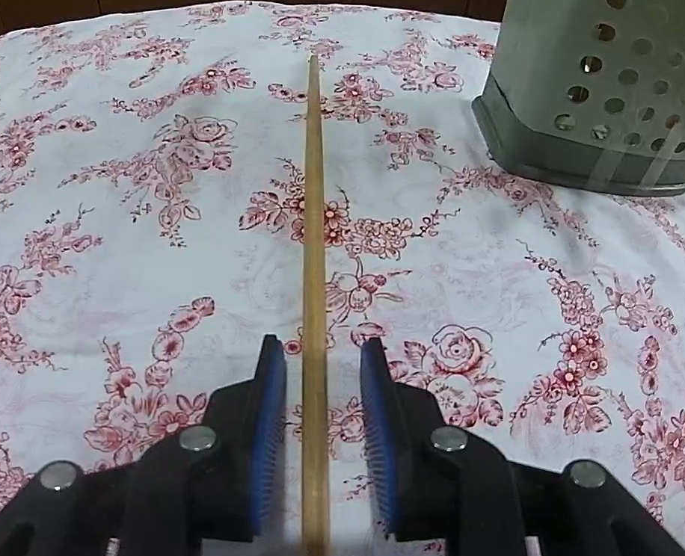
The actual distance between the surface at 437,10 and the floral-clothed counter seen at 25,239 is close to 1.419 meters.
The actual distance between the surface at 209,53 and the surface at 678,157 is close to 0.257 meters.
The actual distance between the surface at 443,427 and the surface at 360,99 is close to 0.172 meters.
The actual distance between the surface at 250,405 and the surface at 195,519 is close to 0.031 meters.
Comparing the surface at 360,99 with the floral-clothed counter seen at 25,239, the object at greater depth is the surface at 360,99.
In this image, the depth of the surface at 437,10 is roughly 1.231 meters.
